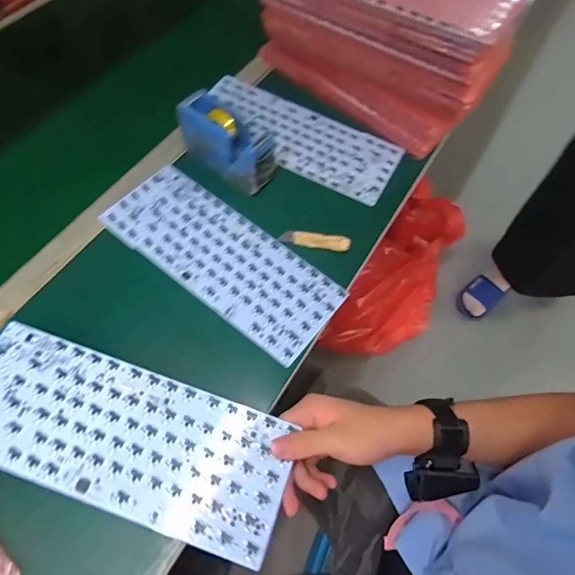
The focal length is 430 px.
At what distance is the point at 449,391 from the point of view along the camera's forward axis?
5.020 ft

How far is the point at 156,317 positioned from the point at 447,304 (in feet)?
3.776

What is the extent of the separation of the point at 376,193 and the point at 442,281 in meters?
0.919

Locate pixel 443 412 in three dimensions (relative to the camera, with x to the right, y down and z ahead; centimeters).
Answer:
(15.5, 12.4, 42.5)

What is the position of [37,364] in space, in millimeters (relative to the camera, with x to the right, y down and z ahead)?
(-243, 75, 414)

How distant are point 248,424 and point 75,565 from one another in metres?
0.197

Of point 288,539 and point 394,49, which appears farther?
point 288,539

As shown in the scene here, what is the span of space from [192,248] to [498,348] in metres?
1.238

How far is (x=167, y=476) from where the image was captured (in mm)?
378

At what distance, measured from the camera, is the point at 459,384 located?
1523 millimetres

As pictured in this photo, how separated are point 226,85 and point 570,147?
75.5 centimetres

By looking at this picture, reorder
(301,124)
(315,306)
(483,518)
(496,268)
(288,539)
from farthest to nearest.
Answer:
(496,268) → (288,539) → (301,124) → (315,306) → (483,518)

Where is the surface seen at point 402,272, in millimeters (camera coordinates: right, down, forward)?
(326, -41, 1206)

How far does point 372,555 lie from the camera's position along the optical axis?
49.2cm

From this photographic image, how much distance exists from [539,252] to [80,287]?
116.9 centimetres

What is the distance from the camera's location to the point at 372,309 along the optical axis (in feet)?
3.924

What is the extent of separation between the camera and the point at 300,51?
62.8 cm

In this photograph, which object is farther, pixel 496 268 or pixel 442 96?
pixel 496 268

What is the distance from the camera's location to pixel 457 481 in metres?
0.421

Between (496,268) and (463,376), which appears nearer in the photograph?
(496,268)

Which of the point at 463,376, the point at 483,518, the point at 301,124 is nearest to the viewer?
the point at 483,518

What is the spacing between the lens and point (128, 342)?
1.644ft

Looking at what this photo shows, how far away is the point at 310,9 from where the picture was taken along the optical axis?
1.851ft
